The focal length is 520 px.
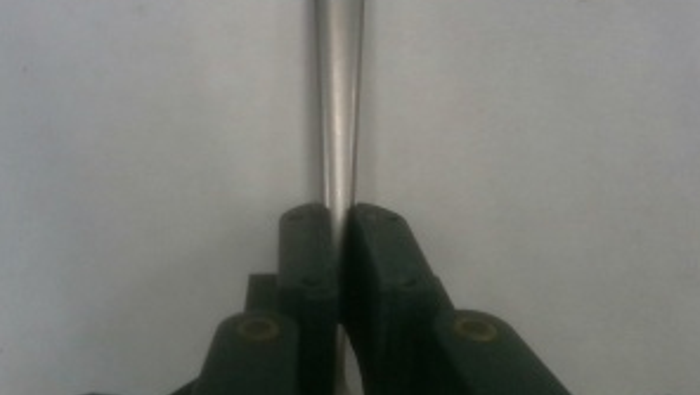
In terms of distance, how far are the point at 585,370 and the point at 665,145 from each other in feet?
0.176

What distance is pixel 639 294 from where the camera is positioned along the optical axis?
122 millimetres

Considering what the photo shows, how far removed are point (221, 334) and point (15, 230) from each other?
7.2cm

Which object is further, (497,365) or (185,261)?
(185,261)

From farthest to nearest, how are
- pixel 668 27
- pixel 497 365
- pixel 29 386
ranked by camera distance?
pixel 668 27, pixel 29 386, pixel 497 365

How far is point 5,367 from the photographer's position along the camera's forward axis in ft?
0.345

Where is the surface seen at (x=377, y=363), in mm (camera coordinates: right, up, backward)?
(4, -24, -74)

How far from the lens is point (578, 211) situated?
0.121 m

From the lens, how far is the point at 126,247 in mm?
110

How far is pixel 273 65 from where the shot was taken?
0.379 feet

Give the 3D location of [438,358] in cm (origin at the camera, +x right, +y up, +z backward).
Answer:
(1.1, -2.1, -6.7)

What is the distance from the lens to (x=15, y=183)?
0.108 metres

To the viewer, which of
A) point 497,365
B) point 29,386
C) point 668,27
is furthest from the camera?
point 668,27

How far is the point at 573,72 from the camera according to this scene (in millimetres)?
123

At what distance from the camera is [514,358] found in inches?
2.51

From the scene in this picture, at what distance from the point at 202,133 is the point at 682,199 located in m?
0.109

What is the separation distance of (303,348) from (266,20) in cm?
7.7

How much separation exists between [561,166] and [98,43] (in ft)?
0.355

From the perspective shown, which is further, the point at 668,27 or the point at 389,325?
the point at 668,27

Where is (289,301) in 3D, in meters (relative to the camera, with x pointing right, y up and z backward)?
(-0.009, -0.015, -0.072)

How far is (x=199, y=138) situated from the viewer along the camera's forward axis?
113mm

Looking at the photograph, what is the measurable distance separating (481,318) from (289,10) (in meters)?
0.080

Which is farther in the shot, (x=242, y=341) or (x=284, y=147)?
(x=284, y=147)
